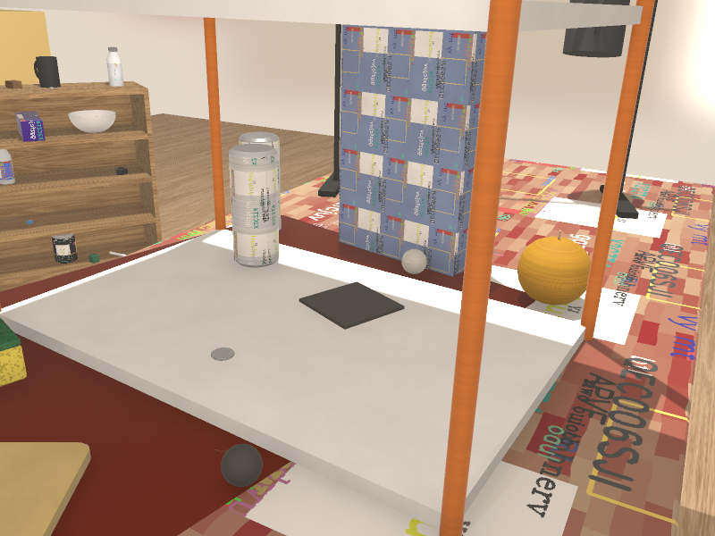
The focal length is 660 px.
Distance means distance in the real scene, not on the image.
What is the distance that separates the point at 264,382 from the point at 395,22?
314 mm

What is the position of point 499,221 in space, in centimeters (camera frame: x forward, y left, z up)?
(98.8, -21.3, 7.1)

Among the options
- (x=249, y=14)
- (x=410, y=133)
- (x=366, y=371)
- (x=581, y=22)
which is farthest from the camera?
(x=410, y=133)

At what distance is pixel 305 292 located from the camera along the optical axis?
69.5 centimetres

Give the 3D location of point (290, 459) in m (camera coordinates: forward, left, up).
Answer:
(0.461, 0.047, -0.135)

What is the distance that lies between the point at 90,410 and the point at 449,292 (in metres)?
0.372

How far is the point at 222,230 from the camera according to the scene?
87.4 cm

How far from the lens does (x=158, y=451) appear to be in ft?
1.534

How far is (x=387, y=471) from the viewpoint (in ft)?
1.425

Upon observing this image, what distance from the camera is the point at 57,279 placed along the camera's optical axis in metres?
0.743

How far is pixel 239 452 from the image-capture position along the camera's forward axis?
42.7 centimetres

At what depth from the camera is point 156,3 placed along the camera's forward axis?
1.306ft

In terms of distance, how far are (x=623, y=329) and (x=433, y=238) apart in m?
0.235

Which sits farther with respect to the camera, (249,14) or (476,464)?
(476,464)

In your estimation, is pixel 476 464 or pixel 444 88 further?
pixel 444 88

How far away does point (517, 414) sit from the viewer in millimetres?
499

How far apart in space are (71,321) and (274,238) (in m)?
0.236

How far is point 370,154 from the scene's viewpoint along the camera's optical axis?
80.7 centimetres

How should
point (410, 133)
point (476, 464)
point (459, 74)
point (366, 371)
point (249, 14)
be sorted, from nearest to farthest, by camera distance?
point (249, 14) < point (476, 464) < point (366, 371) < point (459, 74) < point (410, 133)

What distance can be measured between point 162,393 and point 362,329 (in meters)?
0.193

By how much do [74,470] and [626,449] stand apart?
15.28 inches

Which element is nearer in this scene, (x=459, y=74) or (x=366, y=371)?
(x=366, y=371)

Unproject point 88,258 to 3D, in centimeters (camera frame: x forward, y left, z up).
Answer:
(248.1, 101.9, 3.5)
